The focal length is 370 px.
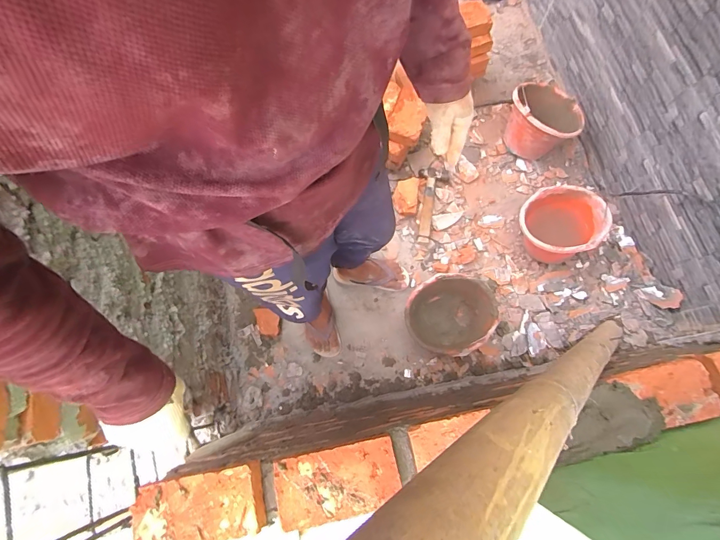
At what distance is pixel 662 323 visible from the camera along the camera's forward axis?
3.589ft

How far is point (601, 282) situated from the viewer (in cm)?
116.3

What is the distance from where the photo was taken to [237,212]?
0.29m

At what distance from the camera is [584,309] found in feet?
3.81

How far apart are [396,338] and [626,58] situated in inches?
43.97

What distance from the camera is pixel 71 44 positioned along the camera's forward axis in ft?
0.42

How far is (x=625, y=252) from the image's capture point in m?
1.20

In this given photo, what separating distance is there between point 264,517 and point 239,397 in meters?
0.56

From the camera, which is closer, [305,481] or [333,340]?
[305,481]

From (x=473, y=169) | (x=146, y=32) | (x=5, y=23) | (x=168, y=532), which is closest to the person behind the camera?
(x=5, y=23)

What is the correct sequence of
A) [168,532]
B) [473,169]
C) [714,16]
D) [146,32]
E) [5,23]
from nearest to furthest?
[5,23] < [146,32] < [168,532] < [714,16] < [473,169]

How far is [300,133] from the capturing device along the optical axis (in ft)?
0.84

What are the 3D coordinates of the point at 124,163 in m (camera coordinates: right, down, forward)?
(-0.154, -0.069, 0.239)

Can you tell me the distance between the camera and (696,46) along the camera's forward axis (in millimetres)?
917

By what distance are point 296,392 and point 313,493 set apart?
584 millimetres

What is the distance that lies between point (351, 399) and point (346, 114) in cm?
98.6

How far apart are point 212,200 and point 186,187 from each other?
0.03 meters

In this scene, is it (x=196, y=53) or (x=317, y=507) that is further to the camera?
(x=317, y=507)

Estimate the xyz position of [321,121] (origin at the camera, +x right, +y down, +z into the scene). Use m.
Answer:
(-0.028, -0.107, 0.266)

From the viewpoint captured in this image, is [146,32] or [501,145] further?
[501,145]

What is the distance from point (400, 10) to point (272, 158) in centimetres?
13.8

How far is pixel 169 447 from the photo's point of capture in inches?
42.66

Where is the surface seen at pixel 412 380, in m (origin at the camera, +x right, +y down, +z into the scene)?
(0.163, 0.344, 1.139)
